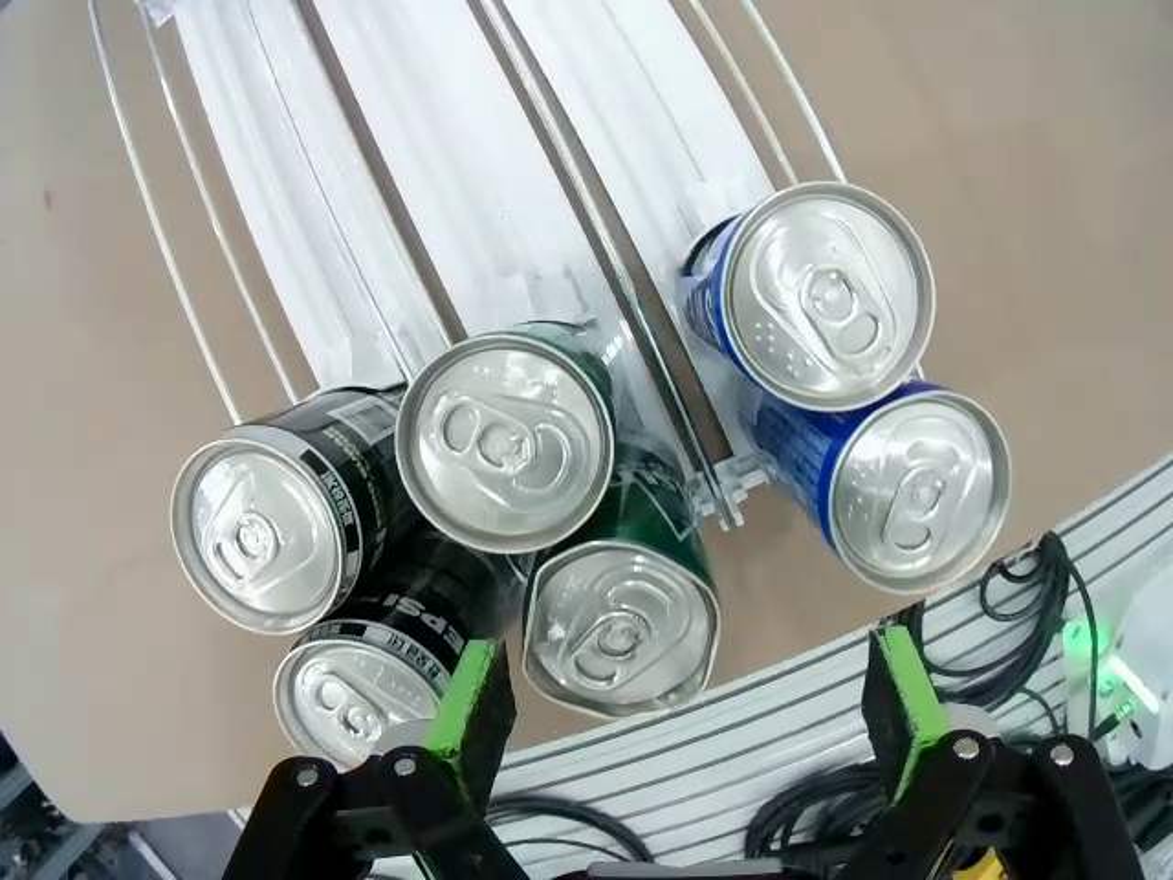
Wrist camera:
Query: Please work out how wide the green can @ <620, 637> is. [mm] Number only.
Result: 42
